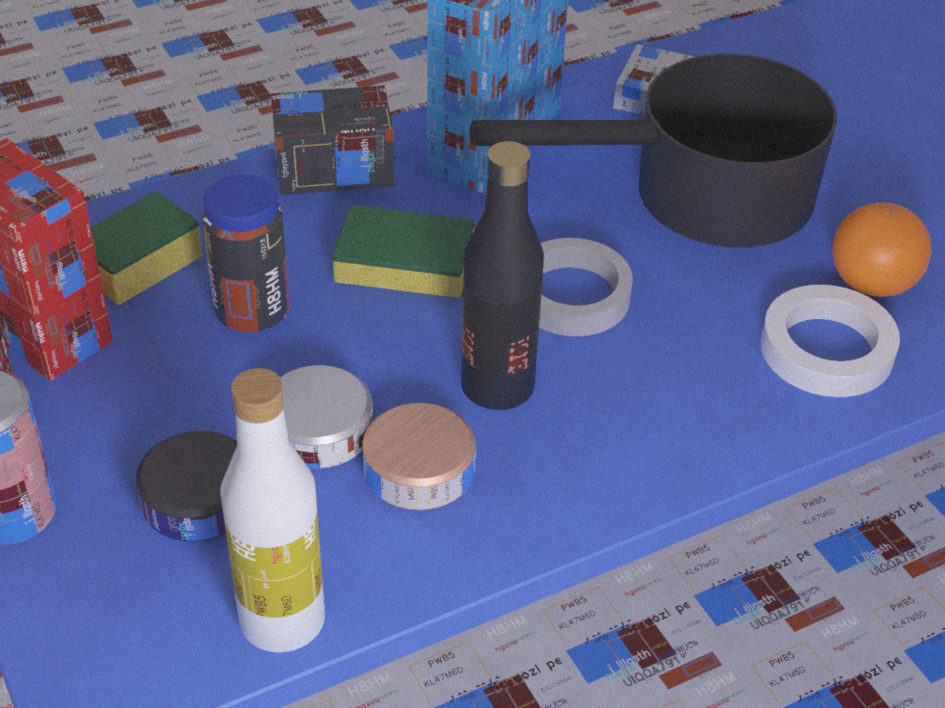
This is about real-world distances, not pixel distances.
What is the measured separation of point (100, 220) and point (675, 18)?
5.354 ft

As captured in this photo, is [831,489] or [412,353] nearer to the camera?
[412,353]

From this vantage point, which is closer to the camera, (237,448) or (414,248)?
(237,448)

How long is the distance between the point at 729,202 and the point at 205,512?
53.8cm

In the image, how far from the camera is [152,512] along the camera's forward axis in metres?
1.104

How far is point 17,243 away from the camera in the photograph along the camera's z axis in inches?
44.54

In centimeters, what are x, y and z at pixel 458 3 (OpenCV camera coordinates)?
(-1.2, -29.7, 129.3)

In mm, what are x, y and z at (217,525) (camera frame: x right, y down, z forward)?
(-185, 125, 1108)

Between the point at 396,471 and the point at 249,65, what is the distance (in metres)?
1.648

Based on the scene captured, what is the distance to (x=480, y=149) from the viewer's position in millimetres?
1385

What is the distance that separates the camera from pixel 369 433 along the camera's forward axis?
1151 millimetres

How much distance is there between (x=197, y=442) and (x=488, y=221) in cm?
27.2

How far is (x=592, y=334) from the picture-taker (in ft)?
4.216

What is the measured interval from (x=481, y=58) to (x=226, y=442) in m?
0.413

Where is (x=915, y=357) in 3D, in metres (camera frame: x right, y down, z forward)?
(0.370, 0.003, 1.274)

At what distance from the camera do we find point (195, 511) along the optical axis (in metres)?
1.095

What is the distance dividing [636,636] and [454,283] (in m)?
0.669

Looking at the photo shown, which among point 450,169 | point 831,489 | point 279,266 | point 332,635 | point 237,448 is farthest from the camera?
point 831,489

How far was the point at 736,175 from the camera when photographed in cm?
131.2

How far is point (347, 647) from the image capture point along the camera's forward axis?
105.5 centimetres

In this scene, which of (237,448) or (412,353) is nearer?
(237,448)

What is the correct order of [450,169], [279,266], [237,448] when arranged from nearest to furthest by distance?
[237,448] → [279,266] → [450,169]

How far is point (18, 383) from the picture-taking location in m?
1.061
